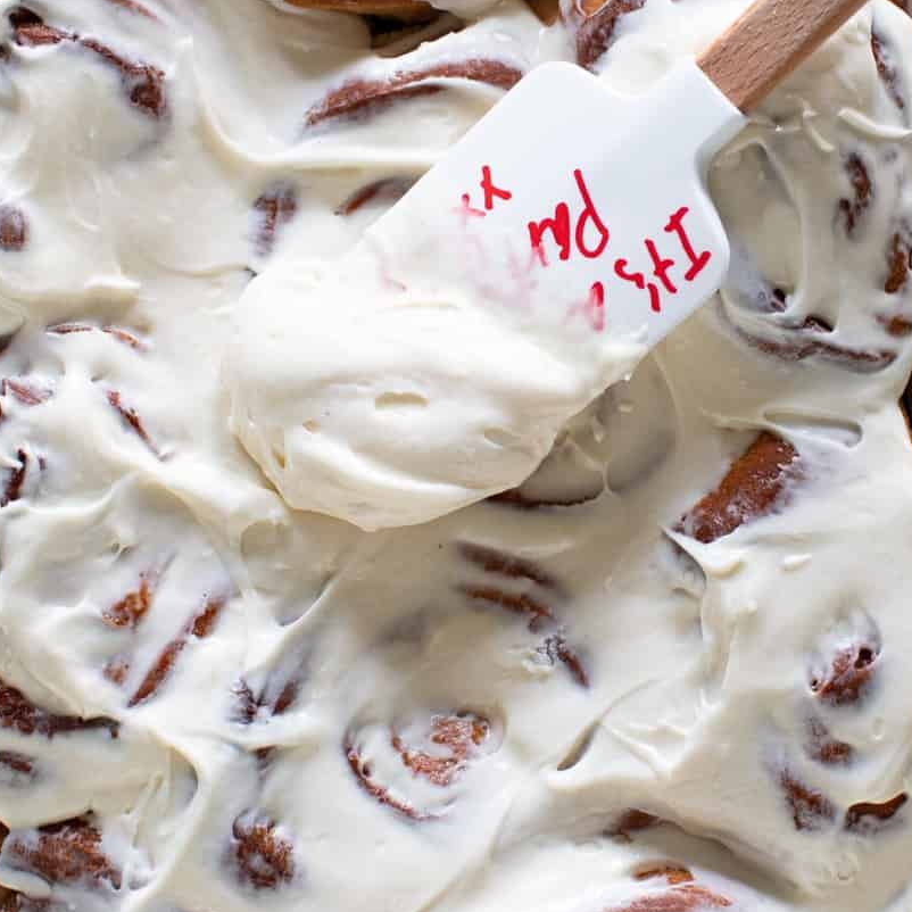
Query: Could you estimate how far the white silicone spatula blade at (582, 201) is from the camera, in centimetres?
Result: 63.2
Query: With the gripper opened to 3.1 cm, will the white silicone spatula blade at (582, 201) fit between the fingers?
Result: Nope.
